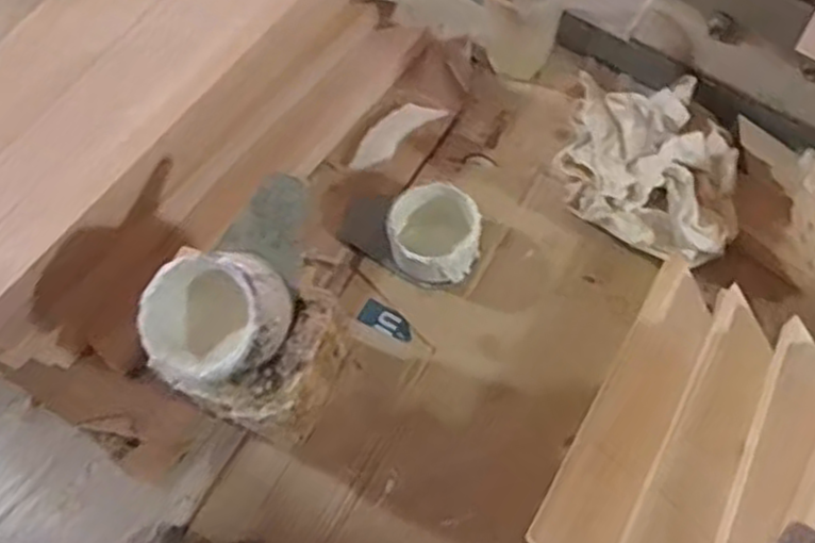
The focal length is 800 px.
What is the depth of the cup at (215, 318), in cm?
55.8
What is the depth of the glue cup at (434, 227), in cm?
74.6
